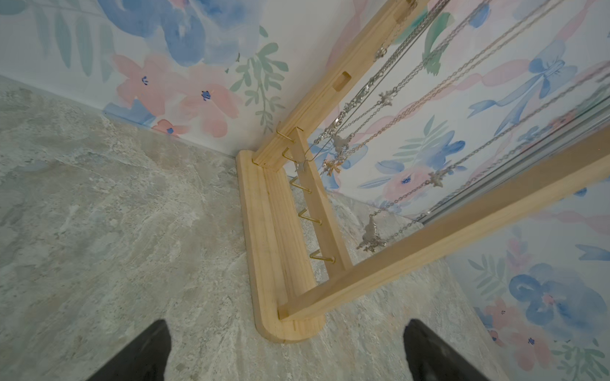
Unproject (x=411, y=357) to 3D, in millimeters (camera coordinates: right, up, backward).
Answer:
(38, -57, -92)

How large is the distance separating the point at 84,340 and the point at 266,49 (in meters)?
0.302

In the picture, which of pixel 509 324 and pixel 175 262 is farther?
pixel 509 324

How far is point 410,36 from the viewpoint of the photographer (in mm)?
339

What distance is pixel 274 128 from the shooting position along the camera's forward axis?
38.3 centimetres

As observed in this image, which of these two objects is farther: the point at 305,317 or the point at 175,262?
the point at 305,317

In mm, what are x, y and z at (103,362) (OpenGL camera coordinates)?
(-133, -106, -152)

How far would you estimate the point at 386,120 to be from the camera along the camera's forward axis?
44.6 centimetres

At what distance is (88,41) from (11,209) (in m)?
0.164

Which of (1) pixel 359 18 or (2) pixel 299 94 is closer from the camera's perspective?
(1) pixel 359 18

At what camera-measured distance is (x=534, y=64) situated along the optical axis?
45.1 cm

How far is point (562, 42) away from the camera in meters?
0.431

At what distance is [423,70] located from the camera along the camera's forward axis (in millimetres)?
389

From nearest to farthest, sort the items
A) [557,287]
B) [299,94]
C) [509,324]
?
[299,94] < [557,287] < [509,324]

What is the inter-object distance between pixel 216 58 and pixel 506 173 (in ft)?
2.465

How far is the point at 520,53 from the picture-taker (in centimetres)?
42.4

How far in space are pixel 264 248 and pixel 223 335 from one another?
94mm

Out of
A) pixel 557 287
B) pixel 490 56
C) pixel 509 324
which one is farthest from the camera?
pixel 509 324

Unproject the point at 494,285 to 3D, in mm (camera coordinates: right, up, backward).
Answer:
(487, -229, -670)

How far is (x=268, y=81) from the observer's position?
1.054ft

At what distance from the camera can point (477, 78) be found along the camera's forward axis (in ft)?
1.430

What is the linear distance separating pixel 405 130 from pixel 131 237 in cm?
46.1

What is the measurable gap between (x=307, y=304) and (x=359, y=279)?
58 mm
